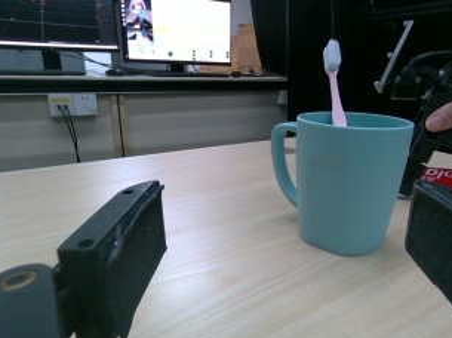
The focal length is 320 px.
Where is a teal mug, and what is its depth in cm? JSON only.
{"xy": [343, 184], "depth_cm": 22.6}
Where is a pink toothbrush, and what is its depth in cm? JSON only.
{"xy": [335, 82], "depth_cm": 29.3}
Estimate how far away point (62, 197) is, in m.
0.344
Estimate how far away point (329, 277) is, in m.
0.223
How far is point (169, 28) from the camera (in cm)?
169.8
